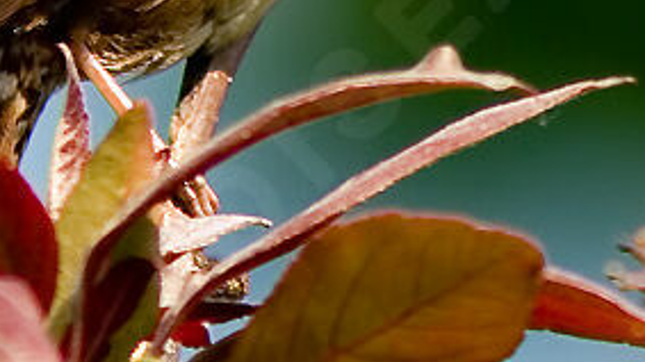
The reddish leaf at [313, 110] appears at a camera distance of 38.3 cm.
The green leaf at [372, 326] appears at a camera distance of 37.6 cm.
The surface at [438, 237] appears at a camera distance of 37.3 cm.
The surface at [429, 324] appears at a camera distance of 37.5 cm.
